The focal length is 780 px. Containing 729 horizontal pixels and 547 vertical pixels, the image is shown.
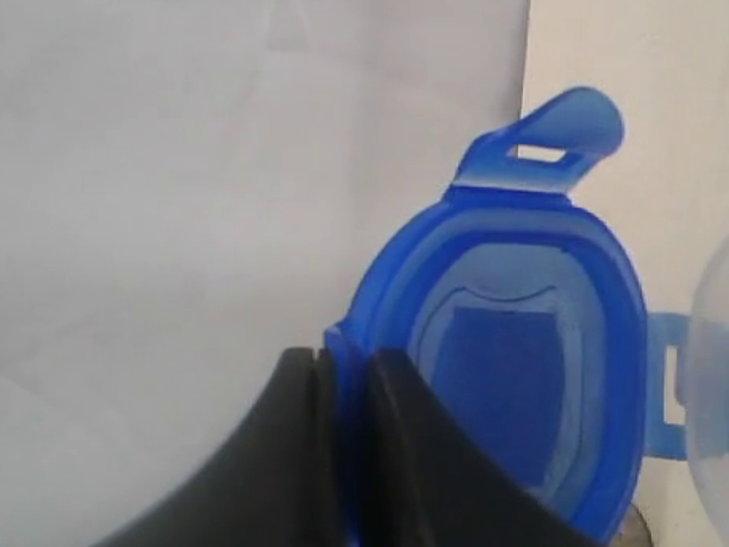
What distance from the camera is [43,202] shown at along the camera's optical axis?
0.408m

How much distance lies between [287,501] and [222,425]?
379 mm

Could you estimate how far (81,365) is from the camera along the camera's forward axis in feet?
1.359

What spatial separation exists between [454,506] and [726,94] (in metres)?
0.352

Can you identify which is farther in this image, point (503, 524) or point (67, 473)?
point (67, 473)

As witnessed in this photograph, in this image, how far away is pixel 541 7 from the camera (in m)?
0.506

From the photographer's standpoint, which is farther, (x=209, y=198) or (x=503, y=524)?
(x=209, y=198)

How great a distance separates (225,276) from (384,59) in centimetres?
16.6

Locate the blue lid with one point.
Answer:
[519,351]

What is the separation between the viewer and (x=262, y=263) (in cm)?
45.0

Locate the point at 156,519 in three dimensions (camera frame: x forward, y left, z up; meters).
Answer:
(0.071, 0.019, -0.022)

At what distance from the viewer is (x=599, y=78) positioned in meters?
0.451

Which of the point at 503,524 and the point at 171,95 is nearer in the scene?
the point at 503,524

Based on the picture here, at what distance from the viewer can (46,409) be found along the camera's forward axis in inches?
16.07

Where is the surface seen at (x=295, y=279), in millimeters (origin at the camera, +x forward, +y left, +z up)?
(458, 41, -4)

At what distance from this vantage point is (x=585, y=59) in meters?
0.464

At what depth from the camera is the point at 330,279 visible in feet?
1.528

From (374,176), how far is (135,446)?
0.206 metres
